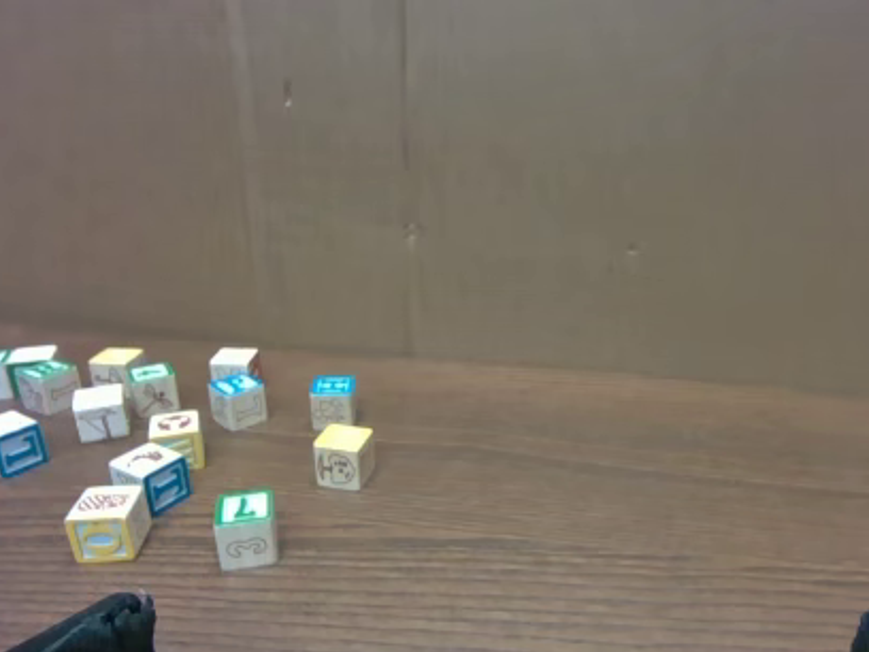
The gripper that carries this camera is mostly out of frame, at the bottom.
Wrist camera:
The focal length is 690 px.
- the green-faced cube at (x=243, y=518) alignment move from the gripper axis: Left 15 cm and down 15 cm
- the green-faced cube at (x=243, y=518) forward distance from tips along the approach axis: 23 cm
